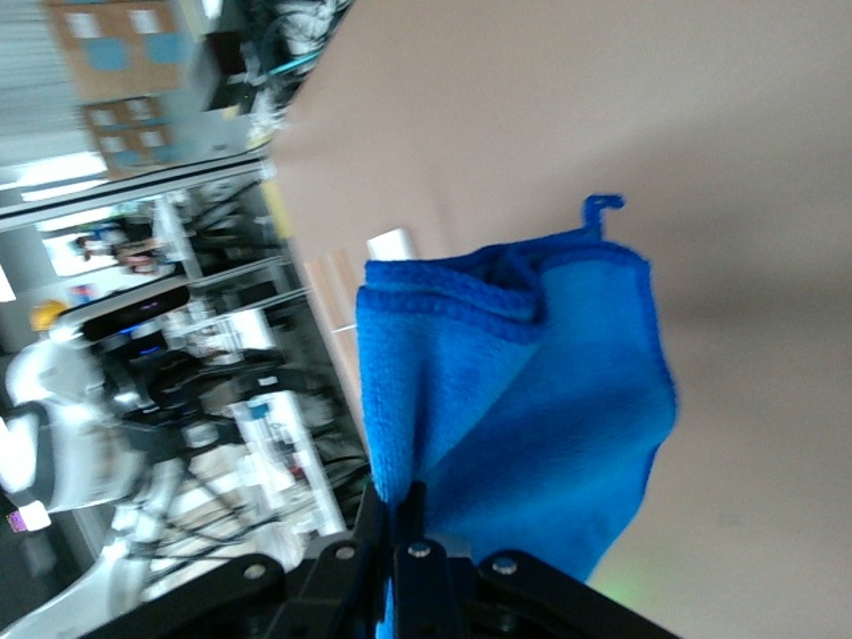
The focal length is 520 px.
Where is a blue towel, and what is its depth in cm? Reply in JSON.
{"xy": [519, 389], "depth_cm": 16.5}
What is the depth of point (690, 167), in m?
0.401
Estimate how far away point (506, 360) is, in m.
0.151
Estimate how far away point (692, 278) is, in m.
0.432
